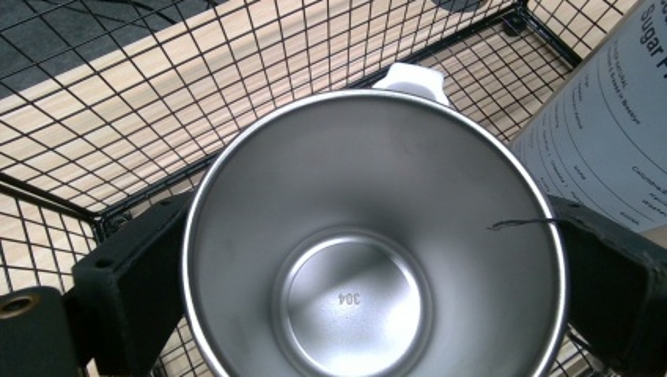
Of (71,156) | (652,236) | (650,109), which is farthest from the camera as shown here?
(71,156)

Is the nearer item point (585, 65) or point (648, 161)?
point (648, 161)

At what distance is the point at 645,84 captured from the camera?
0.307 ft

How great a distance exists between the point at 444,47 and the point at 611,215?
0.158 meters

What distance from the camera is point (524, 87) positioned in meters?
0.226

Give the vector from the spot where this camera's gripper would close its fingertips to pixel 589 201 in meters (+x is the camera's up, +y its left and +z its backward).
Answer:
(0.003, -0.084, -0.010)

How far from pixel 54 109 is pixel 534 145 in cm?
28.8

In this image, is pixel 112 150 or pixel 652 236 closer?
pixel 652 236

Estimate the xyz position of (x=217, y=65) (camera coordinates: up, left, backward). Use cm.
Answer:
(8.8, 8.2, -24.1)

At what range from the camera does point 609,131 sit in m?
0.107

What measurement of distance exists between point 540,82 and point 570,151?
12.9cm

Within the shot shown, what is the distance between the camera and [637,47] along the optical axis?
0.315 ft

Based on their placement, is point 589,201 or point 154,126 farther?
point 154,126

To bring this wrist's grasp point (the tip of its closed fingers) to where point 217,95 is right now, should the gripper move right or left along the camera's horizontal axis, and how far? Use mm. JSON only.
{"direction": "left", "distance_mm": 88}

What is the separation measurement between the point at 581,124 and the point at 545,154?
0.073 ft

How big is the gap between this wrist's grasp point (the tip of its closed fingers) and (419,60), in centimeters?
15.9

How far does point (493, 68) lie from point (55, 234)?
0.292m

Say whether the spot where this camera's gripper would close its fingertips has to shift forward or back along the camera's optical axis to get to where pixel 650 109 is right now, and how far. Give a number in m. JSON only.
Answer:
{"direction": "back", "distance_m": 0.020}

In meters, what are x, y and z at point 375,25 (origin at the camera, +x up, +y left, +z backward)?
(0.120, -0.031, -0.250)

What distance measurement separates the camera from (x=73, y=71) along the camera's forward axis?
23.7 centimetres

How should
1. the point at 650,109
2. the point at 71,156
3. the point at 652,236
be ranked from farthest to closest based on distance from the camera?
the point at 71,156 > the point at 652,236 > the point at 650,109

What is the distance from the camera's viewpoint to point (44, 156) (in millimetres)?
216

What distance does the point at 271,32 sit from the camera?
0.252 m

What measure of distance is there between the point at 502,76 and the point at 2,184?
0.277m

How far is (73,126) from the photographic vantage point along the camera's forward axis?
8.76 inches

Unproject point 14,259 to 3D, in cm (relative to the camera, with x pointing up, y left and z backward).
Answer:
(-4.1, 18.2, -19.3)

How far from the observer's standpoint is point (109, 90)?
232 millimetres
